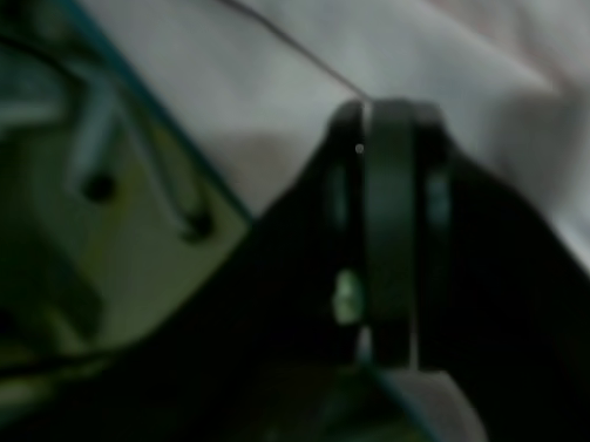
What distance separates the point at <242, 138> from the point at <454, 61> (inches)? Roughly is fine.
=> About 3 in
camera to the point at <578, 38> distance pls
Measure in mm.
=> About 130 mm
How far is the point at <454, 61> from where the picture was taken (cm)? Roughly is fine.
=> About 15 cm
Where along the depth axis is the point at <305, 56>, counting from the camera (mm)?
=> About 186 mm
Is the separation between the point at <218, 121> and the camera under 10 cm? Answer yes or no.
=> No
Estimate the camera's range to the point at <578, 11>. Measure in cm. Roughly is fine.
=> About 13 cm
